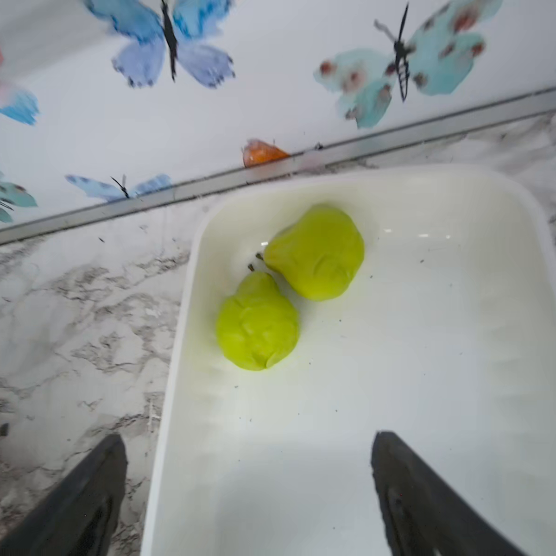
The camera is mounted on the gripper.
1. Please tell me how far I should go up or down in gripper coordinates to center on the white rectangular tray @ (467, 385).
86mm down
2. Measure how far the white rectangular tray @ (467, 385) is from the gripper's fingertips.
222mm
